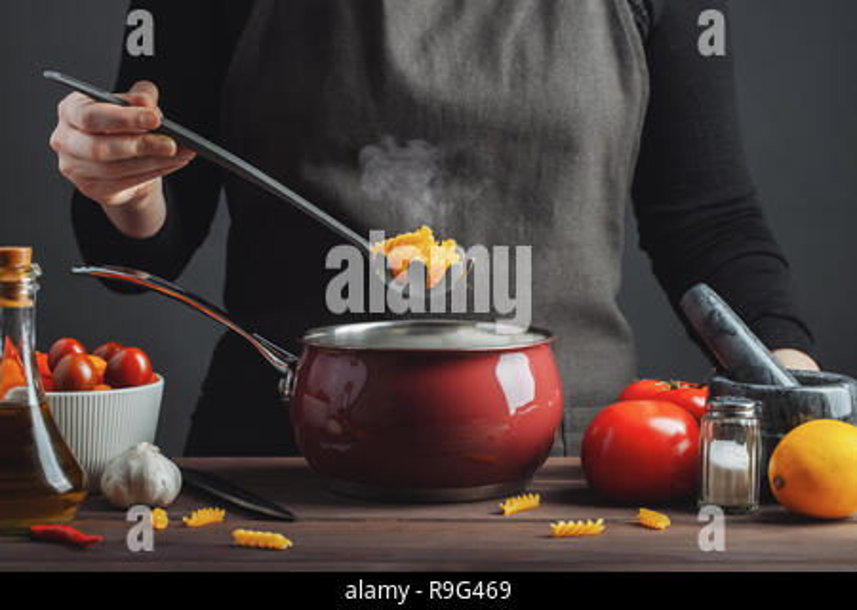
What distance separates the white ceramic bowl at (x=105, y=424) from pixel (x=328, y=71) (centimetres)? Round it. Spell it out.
fifty centimetres
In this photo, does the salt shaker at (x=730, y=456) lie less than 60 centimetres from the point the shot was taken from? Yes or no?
no
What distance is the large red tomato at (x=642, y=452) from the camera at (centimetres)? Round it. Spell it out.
one hundred sixteen centimetres
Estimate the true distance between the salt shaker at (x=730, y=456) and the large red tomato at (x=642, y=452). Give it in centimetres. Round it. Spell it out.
six centimetres
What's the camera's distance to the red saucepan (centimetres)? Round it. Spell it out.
one hundred thirteen centimetres
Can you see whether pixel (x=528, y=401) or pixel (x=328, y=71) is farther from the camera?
pixel (x=328, y=71)
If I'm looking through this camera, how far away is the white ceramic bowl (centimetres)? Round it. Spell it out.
one hundred eighteen centimetres
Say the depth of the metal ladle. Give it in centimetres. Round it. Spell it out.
one hundred twenty-three centimetres
